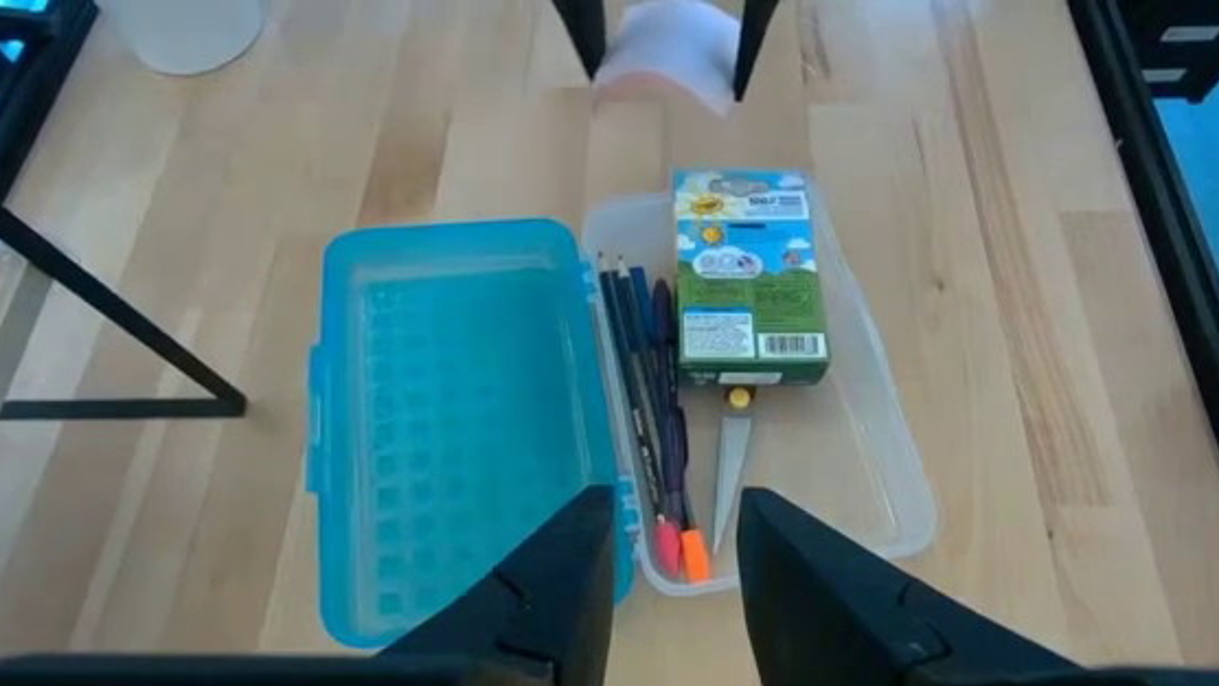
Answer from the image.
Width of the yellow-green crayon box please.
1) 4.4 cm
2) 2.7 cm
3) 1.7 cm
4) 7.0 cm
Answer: 4) 7.0 cm
